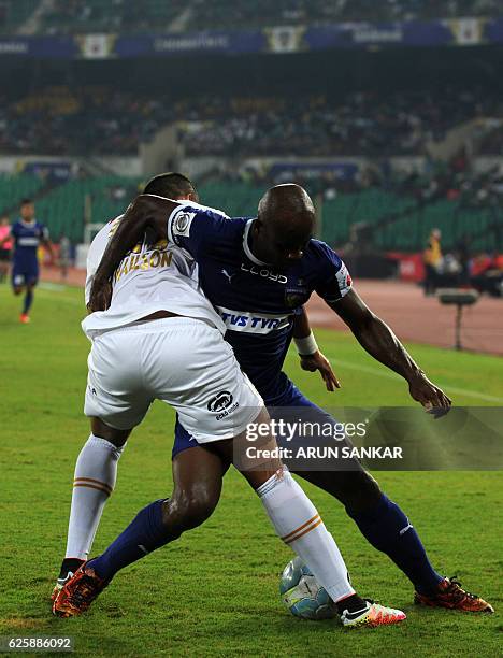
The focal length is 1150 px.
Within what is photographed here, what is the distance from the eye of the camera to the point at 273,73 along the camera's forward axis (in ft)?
181

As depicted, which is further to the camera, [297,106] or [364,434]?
[297,106]

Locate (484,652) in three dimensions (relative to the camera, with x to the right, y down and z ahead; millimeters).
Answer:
(878, 1219, 4352)

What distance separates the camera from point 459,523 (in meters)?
6.66

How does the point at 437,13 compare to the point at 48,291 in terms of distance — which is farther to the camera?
the point at 437,13

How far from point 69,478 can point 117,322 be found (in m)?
3.37

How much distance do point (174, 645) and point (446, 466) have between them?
2177mm

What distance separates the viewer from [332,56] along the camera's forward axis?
2125 inches

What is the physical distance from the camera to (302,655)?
429 cm

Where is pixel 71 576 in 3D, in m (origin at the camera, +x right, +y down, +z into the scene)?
(-0.74, 1.02, 4.74)

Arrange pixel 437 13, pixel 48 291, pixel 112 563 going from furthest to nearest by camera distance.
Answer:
pixel 437 13 → pixel 48 291 → pixel 112 563

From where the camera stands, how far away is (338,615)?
478 cm

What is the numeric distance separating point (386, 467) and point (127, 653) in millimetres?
1367

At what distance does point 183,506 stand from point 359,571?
1.52 meters

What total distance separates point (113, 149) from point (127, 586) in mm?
48593

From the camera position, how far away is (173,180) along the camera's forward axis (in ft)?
16.4

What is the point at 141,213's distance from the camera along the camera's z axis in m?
4.68

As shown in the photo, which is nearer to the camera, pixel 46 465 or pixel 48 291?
pixel 46 465

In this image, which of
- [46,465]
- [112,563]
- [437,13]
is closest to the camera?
[112,563]

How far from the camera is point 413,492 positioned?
7570 millimetres

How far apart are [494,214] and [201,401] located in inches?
1410

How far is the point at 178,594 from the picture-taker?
5062 mm

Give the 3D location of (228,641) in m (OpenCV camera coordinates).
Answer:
(-0.09, 1.20, 4.43)
